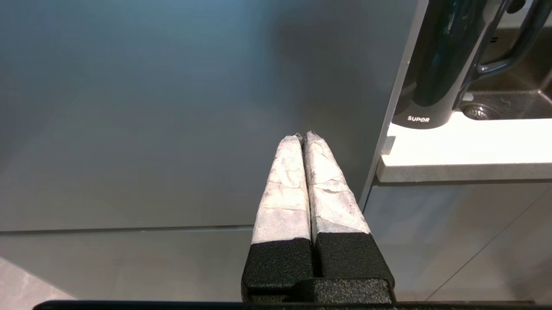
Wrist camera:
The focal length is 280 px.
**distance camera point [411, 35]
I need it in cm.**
Approx. 28.5 cm

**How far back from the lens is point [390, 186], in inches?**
Approx. 19.1 in

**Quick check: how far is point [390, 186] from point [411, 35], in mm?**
Approx. 271 mm

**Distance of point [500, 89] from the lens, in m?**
Approx. 0.881 m

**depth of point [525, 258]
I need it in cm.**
Approx. 71.1 cm

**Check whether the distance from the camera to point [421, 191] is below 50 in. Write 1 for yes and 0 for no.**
1

